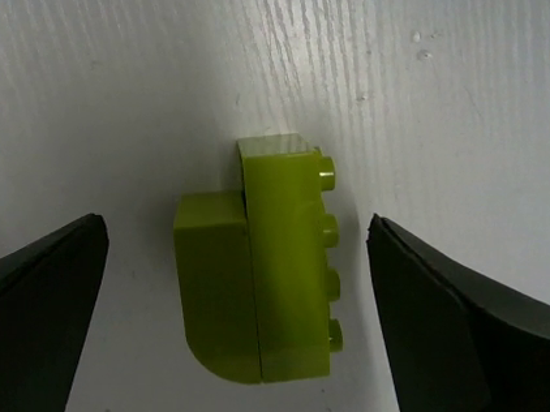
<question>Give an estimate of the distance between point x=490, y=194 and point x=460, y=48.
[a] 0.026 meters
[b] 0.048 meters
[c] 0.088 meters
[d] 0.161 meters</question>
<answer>[b] 0.048 meters</answer>
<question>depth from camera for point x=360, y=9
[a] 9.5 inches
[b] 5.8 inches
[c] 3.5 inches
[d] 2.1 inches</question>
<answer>[b] 5.8 inches</answer>
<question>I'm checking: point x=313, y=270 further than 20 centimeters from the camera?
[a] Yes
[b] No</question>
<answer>[b] No</answer>
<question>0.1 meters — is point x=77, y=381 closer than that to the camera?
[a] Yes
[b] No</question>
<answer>[b] No</answer>
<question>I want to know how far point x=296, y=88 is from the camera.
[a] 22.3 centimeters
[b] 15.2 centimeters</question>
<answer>[b] 15.2 centimeters</answer>
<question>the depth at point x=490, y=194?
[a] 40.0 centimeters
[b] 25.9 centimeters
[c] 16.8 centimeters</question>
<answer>[c] 16.8 centimeters</answer>
